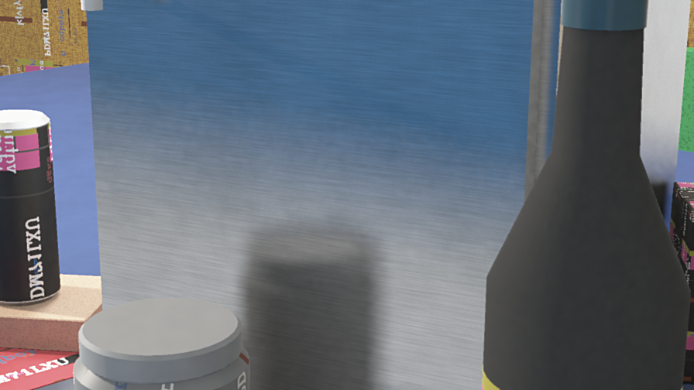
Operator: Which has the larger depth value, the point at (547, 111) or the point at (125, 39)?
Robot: point at (125, 39)
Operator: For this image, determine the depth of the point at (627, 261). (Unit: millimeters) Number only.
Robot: 405
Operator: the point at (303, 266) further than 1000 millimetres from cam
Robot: No.
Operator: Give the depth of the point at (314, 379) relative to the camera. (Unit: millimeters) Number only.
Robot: 636
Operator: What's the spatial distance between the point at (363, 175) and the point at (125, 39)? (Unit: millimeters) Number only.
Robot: 160
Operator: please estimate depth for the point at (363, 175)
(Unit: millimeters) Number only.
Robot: 591
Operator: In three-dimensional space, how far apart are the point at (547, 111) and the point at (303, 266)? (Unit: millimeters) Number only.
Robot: 159
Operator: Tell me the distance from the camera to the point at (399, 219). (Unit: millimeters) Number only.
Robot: 588
